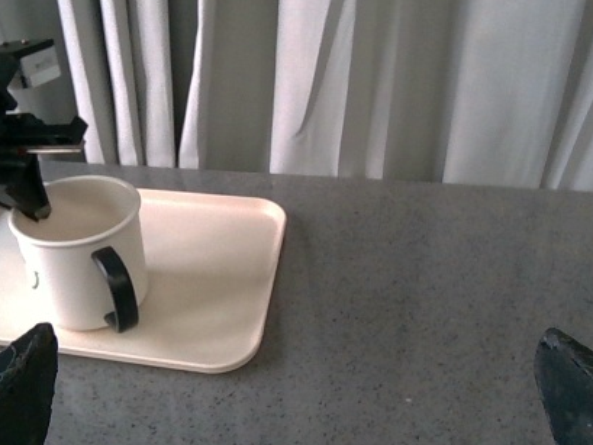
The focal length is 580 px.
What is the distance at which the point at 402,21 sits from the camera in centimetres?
54.5

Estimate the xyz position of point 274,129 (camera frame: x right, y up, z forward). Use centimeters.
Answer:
(-2.4, 10.1, 62.6)

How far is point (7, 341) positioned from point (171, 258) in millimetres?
153

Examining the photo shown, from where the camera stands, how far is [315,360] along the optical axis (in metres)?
0.421

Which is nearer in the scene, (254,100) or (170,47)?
(170,47)

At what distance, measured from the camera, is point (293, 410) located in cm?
38.2

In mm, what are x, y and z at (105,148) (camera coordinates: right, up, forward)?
(-225, 87, 661)

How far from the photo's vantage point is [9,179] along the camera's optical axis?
35.6 cm

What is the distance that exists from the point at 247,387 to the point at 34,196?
0.654ft

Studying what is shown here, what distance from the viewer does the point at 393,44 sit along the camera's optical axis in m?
0.555

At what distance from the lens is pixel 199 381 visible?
398mm

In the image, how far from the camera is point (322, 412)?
1.254 feet

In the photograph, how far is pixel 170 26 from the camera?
57.7cm

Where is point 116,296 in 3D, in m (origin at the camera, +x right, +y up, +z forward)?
(-0.122, -0.050, 0.384)

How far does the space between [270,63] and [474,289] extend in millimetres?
303

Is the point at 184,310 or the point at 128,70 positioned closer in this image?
the point at 184,310

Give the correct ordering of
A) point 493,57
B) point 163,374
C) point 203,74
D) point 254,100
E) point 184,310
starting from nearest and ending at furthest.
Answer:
point 163,374
point 184,310
point 493,57
point 203,74
point 254,100

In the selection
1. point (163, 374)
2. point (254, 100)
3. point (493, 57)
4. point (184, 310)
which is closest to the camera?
point (163, 374)

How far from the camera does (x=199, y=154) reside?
25.64 inches

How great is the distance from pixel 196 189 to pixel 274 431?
326 millimetres

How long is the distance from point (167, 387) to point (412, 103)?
0.384 m

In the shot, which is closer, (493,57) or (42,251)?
(42,251)

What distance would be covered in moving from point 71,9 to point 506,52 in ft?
1.379
